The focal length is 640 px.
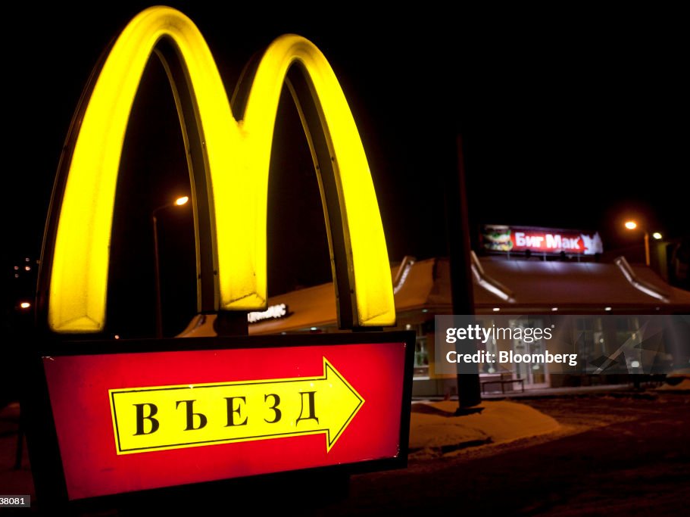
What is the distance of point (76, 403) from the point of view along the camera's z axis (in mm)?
2457

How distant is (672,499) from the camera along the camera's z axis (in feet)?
25.1

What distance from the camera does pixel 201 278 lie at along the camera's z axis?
3145 mm

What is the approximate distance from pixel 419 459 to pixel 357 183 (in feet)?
31.6

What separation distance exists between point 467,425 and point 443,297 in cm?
863

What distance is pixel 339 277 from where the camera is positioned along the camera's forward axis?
3406mm

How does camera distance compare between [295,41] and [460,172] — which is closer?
[295,41]

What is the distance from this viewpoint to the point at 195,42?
3.21m

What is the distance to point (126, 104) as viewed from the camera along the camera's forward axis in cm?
290

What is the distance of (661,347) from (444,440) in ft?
72.0

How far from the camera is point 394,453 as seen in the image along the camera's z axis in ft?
10.1

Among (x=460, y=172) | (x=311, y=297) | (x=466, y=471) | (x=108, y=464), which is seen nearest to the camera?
(x=108, y=464)

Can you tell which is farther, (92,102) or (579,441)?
(579,441)

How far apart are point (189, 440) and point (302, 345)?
0.60 meters

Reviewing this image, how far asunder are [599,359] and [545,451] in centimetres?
1922

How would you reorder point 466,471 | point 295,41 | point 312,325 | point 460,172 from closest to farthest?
point 295,41 < point 466,471 < point 460,172 < point 312,325

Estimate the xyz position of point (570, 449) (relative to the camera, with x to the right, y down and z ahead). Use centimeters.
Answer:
(426, 360, 1200)

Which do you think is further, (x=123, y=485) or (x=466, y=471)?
(x=466, y=471)

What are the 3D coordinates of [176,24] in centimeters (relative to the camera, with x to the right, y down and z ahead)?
(-82, -115, 316)

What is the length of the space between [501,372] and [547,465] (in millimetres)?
16433

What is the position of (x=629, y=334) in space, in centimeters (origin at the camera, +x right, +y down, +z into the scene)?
(1321, 351, 2945)

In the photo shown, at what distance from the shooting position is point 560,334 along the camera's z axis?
2780 centimetres

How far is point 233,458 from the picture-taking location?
2.70 metres
